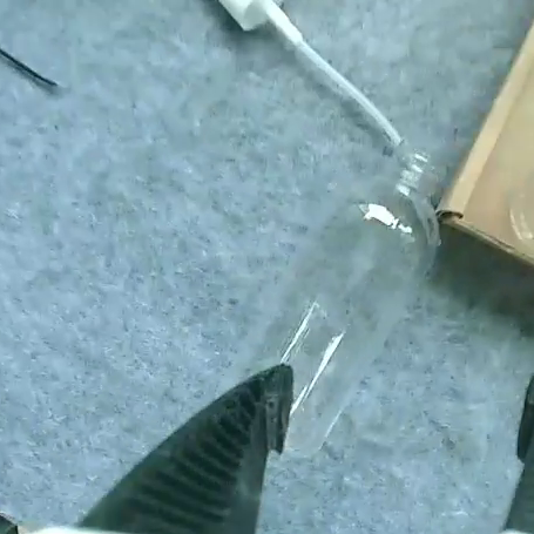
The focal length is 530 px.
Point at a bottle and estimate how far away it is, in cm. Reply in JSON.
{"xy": [355, 278], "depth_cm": 19.8}
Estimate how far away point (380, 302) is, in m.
0.198
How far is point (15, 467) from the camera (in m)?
0.222
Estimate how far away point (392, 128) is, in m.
0.192
